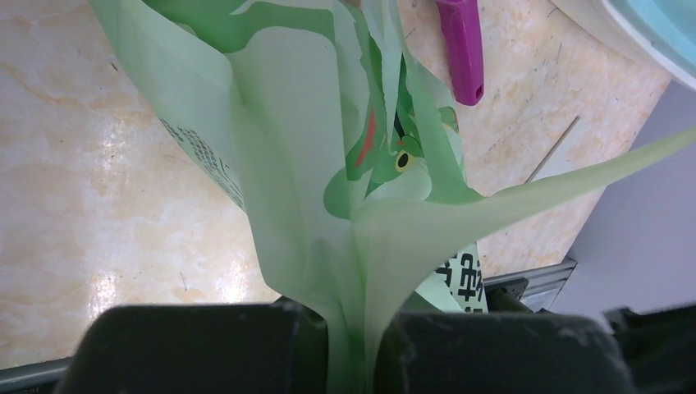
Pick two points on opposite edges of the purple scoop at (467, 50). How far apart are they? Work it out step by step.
True size ≈ 2.7 cm
Opposite edges: (448, 53), (481, 49)
Size in pixels = sqrt((481 - 448)^2 + (53 - 49)^2) = 33 px
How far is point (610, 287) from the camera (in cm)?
73.3
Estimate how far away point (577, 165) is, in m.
0.562
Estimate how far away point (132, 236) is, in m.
0.243
